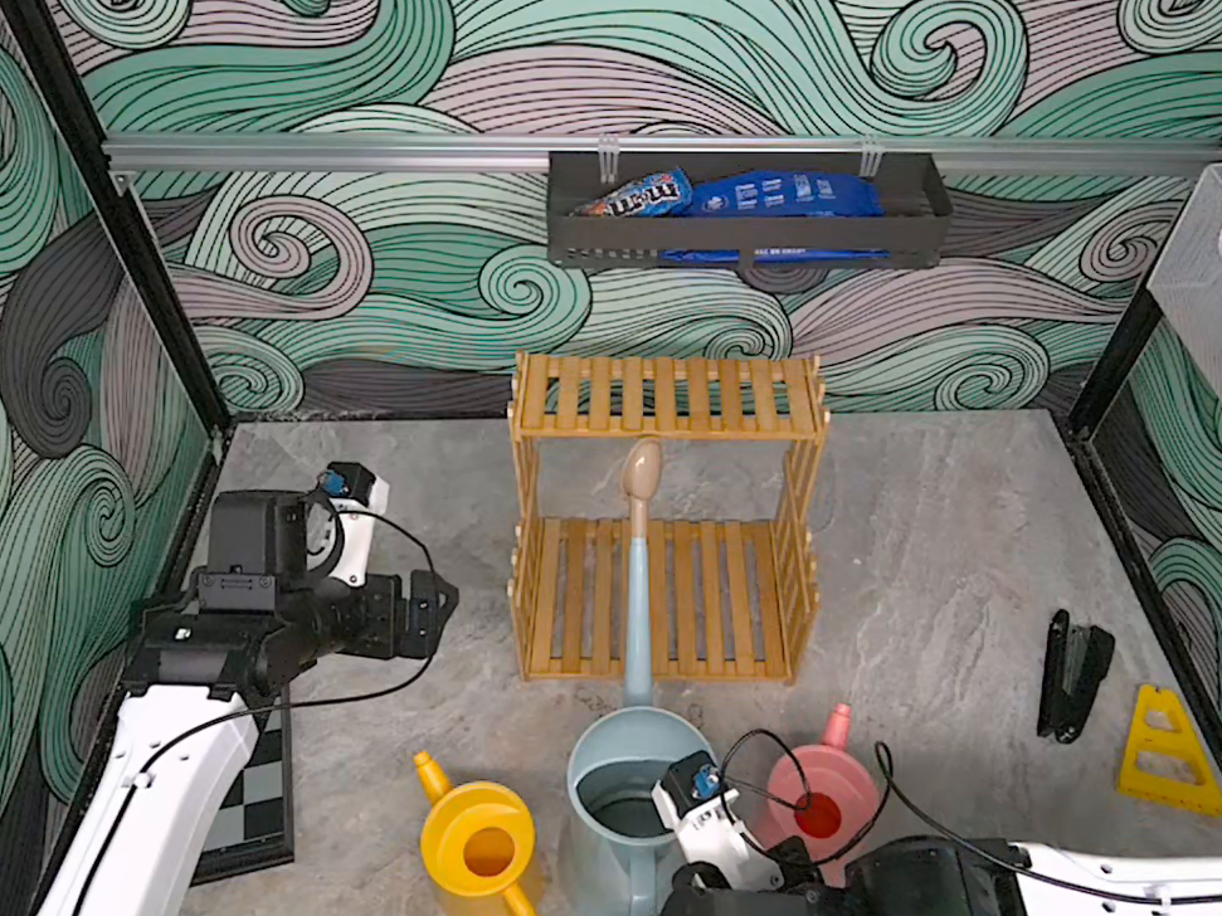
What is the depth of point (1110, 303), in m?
1.136
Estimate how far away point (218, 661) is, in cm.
52.5
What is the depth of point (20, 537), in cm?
87.4
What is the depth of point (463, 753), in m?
0.940
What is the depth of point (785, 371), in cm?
88.8
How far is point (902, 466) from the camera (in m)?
1.194
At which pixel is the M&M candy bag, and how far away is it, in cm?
(666, 194), 93.4 cm
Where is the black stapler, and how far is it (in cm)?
(1077, 657), 97.6 cm
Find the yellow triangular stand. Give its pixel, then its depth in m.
(1162, 759), 0.922 m
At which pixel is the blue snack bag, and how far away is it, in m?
(743, 191), 0.941 m
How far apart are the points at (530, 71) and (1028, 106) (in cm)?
51.7
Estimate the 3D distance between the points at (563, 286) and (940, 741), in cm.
67.6
